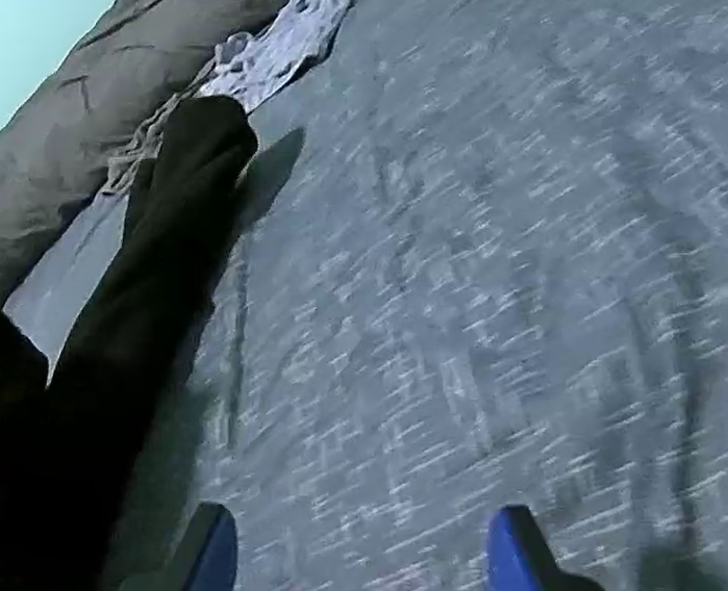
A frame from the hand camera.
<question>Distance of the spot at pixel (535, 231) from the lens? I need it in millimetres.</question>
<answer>Approximately 228 millimetres</answer>
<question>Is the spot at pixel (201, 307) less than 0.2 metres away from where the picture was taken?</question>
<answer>No</answer>
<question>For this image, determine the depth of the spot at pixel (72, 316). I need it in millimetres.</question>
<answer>Approximately 629 millimetres</answer>
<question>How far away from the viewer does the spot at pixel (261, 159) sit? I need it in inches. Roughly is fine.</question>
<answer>Approximately 19 inches</answer>
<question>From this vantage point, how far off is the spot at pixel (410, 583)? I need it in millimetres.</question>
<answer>Approximately 178 millimetres</answer>
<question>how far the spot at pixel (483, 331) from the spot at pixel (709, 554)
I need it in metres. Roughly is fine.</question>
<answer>Approximately 0.11 metres</answer>
